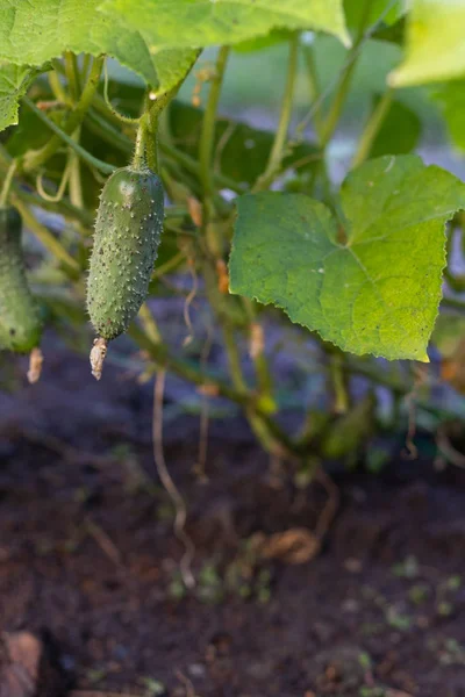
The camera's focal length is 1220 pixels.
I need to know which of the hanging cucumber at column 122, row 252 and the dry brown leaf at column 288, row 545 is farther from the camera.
dry brown leaf

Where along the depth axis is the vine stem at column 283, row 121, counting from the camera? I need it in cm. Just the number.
80.9

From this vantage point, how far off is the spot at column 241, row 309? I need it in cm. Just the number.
89.5

